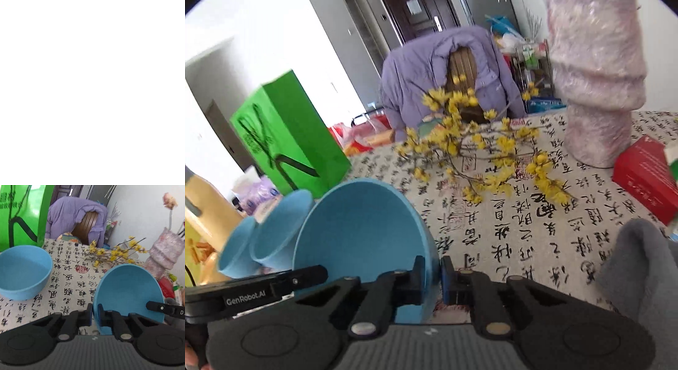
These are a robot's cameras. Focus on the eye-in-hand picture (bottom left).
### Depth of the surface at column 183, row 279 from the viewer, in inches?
20.5 in.

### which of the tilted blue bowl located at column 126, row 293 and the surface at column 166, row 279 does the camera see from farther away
The surface at column 166, row 279.

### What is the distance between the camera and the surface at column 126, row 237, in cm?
131.6 cm.

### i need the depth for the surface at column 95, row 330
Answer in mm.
203 mm.

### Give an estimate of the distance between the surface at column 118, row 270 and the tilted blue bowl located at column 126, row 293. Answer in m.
0.058 m.

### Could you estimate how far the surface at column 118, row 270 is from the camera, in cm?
17.4 cm.

